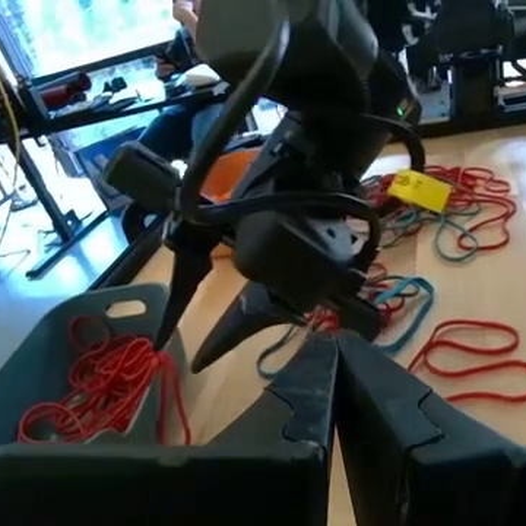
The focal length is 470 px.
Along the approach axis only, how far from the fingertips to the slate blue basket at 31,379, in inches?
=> 7.3
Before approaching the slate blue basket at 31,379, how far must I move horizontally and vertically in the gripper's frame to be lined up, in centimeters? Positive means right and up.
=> (-19.5, -13.1)
